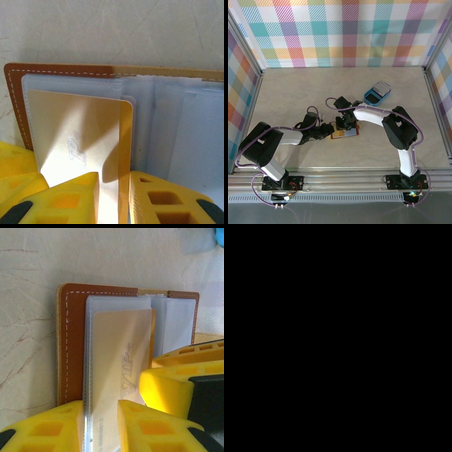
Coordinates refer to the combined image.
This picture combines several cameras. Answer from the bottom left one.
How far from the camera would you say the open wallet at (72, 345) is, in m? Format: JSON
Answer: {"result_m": 0.079}
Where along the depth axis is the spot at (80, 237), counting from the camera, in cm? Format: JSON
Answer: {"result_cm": 8.4}
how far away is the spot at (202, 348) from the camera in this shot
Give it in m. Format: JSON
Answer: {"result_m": 0.129}
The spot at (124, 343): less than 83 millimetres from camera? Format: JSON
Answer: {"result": false}
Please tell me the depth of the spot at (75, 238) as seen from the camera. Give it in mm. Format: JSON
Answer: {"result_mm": 82}
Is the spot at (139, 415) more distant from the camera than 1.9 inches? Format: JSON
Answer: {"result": true}
